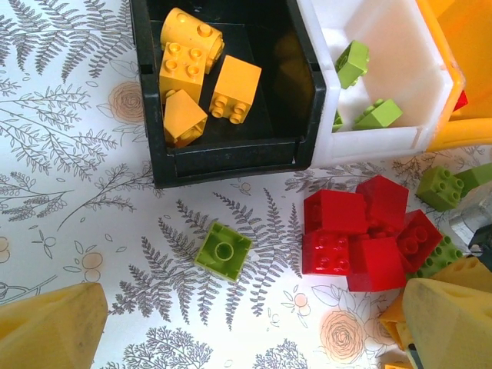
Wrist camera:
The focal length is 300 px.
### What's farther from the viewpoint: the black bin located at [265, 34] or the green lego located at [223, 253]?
the black bin

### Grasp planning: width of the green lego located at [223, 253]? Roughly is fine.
3 cm

